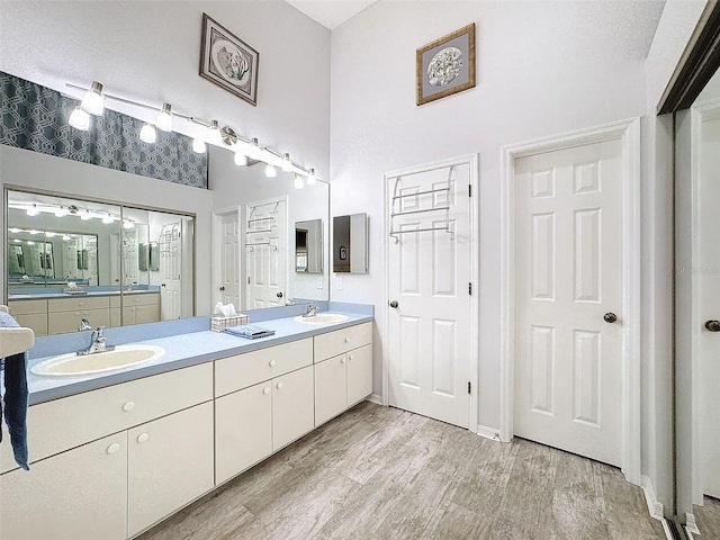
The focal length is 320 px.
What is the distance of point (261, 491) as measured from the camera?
69.5 inches

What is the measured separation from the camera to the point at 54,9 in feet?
5.08

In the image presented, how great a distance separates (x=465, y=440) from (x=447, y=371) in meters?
0.47

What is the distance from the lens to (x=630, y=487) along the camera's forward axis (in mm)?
1766

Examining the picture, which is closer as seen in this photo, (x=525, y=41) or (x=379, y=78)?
(x=525, y=41)

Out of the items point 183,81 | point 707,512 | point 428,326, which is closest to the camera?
point 707,512

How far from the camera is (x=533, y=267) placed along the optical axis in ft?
7.20

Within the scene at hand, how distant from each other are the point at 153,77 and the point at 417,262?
6.94 feet

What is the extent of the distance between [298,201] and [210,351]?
166 cm

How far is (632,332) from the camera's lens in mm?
1812

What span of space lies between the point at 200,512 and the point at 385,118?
9.69 ft

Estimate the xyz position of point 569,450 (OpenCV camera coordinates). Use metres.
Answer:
(1.35, 1.16, 2.08)

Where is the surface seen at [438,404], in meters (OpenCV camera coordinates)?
(0.61, 1.05, 2.53)

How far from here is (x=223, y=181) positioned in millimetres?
2264

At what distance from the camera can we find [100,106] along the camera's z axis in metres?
1.64

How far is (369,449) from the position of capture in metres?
2.16

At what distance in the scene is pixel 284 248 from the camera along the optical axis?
2.79 metres

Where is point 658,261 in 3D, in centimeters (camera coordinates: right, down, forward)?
(151, -4, 164)

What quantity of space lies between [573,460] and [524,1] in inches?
117

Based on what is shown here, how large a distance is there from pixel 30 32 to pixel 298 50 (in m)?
1.86

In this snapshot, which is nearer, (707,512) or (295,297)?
(707,512)

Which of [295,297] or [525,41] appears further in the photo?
[295,297]

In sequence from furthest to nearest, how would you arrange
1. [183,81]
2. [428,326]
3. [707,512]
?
[428,326] → [183,81] → [707,512]
